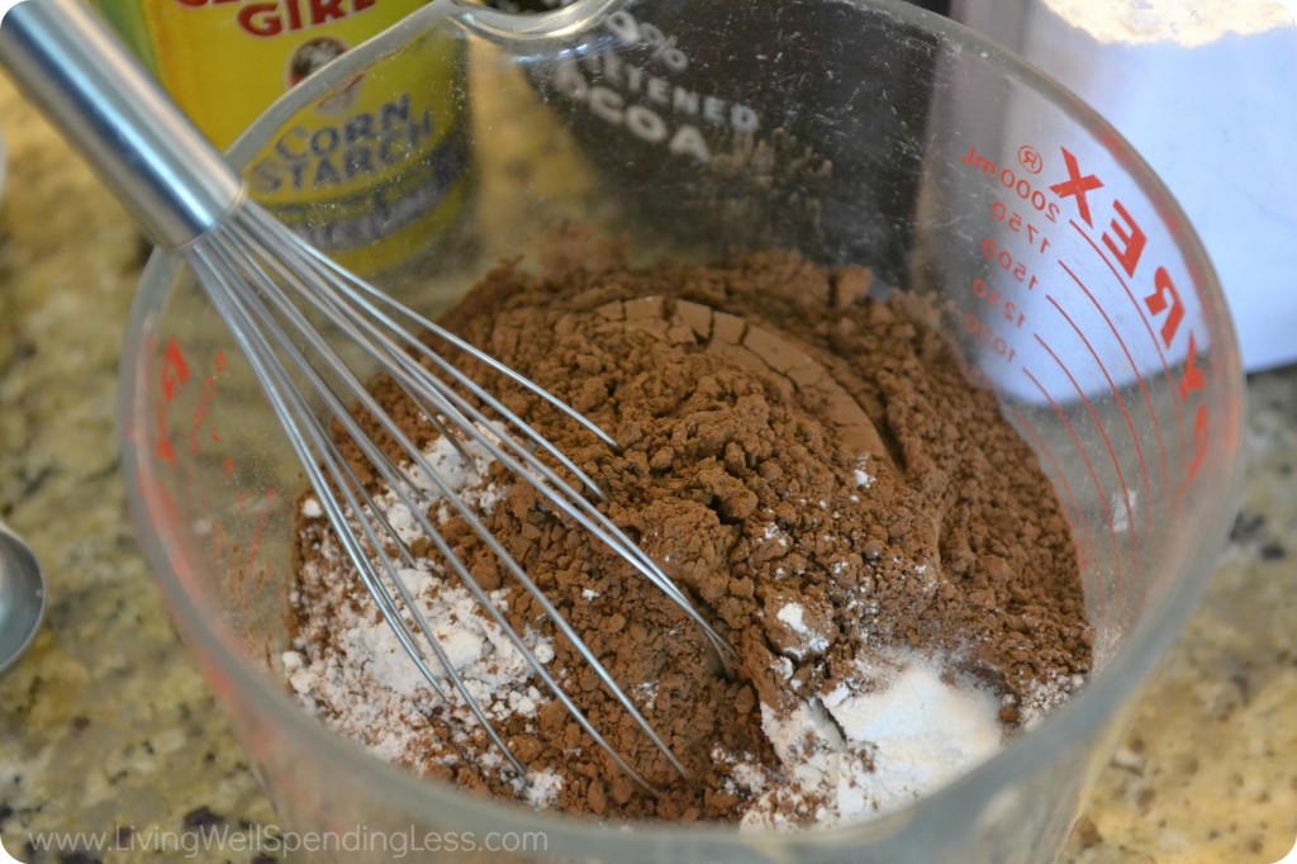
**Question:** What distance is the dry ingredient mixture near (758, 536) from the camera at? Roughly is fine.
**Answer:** 37 centimetres

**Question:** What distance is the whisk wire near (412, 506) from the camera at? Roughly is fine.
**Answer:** 35 centimetres

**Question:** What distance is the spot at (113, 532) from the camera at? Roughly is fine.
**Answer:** 43 centimetres

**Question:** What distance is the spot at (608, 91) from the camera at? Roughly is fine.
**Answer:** 42 centimetres

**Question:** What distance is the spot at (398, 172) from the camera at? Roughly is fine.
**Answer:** 41 centimetres

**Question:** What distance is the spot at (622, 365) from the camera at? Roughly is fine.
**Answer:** 40 centimetres

